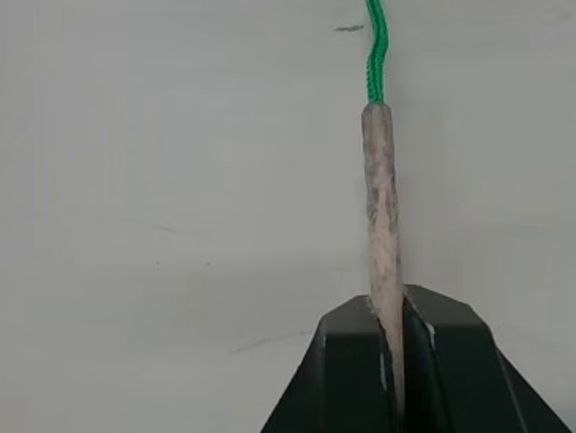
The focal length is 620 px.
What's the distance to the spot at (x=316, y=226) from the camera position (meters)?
0.108 metres
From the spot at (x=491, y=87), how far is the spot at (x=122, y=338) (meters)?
0.081 metres
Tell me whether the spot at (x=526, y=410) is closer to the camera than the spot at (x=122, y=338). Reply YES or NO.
YES
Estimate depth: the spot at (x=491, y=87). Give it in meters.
0.117 metres
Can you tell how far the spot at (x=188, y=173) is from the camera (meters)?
0.118 metres
